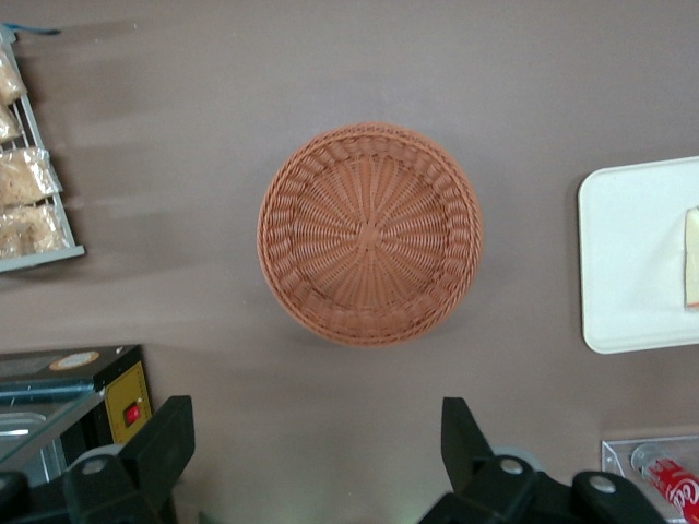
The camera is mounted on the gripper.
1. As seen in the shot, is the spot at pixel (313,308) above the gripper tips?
Yes.
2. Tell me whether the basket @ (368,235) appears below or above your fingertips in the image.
The basket @ (368,235) appears above the fingertips in the image.
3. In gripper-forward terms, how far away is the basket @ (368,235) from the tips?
Approximately 17.3 in.
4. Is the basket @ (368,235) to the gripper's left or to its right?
Right, that's it.
